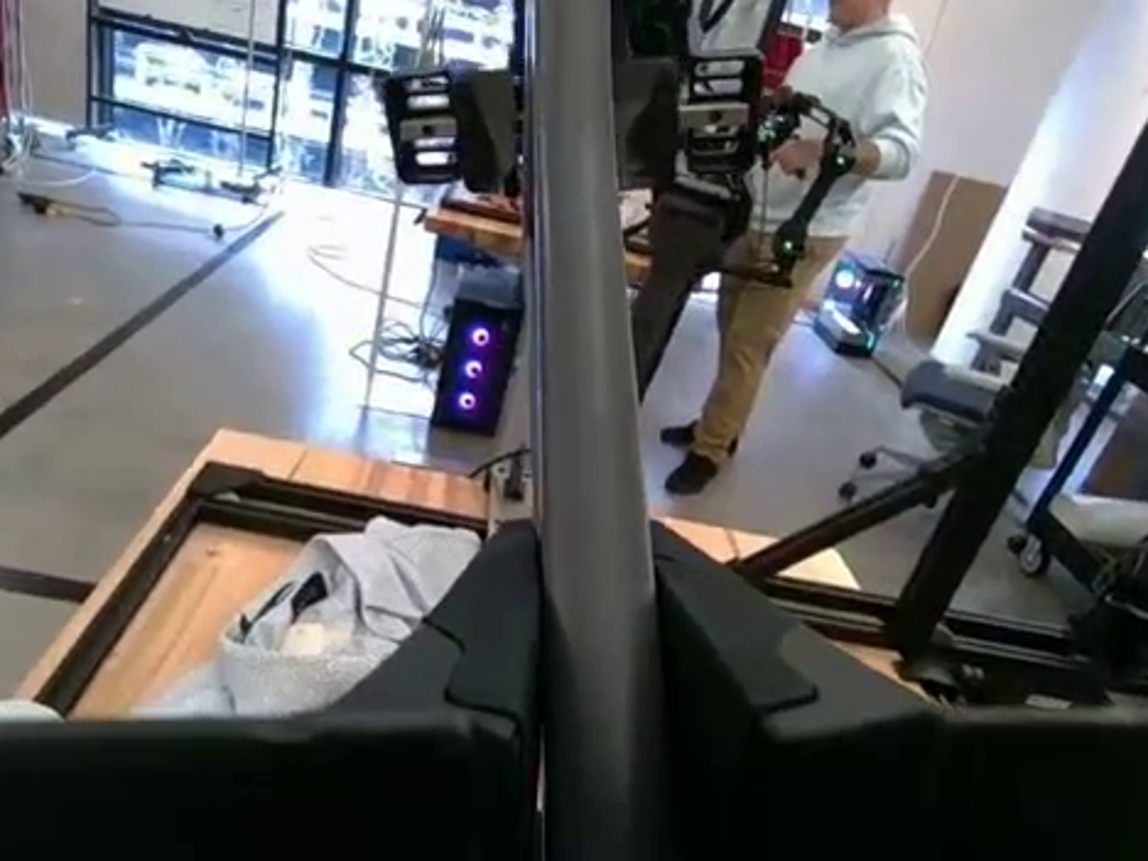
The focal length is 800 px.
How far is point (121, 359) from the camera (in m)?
2.824
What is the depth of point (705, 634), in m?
0.072
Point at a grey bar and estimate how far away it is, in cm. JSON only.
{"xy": [597, 629], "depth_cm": 8.2}
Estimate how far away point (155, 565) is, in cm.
68.8
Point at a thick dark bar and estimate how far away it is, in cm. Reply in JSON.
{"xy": [957, 533], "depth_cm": 76.7}
